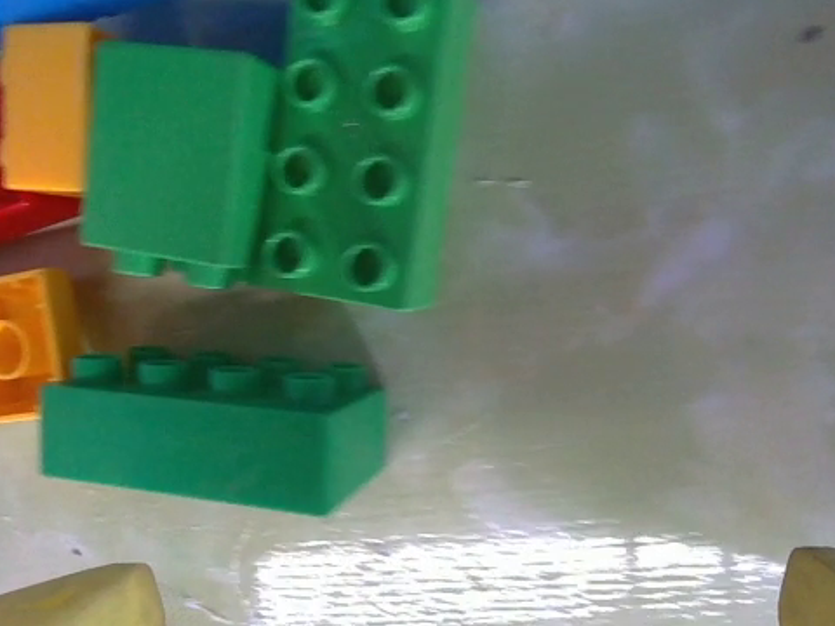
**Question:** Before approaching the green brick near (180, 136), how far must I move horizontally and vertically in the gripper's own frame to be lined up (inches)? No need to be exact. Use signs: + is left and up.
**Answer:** (+2, +2)

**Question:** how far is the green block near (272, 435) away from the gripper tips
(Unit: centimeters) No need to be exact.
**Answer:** 5

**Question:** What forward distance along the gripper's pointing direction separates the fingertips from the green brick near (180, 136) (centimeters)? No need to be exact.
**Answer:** 6

